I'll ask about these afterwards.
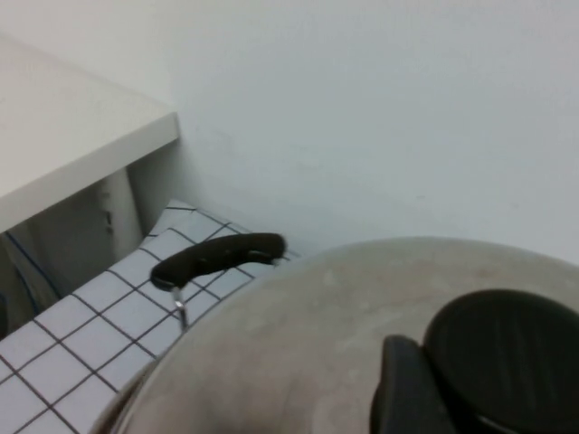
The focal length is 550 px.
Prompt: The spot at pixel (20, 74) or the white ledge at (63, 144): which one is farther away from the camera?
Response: the spot at pixel (20, 74)

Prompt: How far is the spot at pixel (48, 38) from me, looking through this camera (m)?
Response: roughly 0.692 m

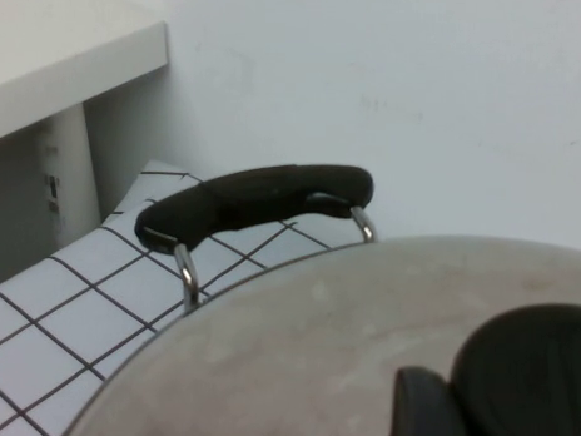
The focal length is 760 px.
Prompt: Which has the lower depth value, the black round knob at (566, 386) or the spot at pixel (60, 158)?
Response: the black round knob at (566, 386)

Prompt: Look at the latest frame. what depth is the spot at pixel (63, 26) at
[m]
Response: roughly 0.537 m

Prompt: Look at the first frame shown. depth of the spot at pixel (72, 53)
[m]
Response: roughly 0.676 m

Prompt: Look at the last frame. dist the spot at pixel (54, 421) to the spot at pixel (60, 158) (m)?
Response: roughly 0.274 m

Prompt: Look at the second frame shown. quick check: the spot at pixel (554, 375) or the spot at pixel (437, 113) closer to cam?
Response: the spot at pixel (554, 375)

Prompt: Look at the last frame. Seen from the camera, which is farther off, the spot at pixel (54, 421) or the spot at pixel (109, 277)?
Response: the spot at pixel (109, 277)

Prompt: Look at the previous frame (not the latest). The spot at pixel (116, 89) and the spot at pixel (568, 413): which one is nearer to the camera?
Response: the spot at pixel (568, 413)

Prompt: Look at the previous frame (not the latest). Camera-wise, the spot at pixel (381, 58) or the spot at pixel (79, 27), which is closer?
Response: the spot at pixel (381, 58)

